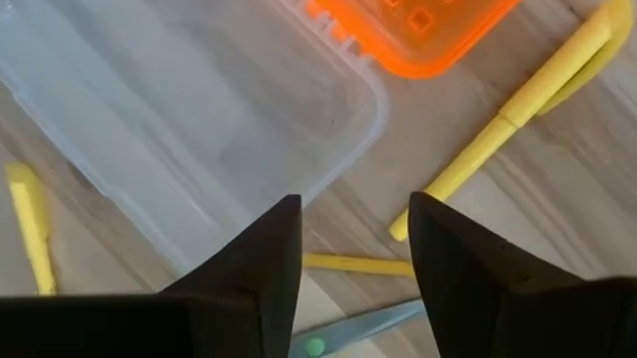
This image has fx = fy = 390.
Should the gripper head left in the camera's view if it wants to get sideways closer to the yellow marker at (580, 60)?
no
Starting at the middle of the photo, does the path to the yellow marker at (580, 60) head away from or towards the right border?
towards
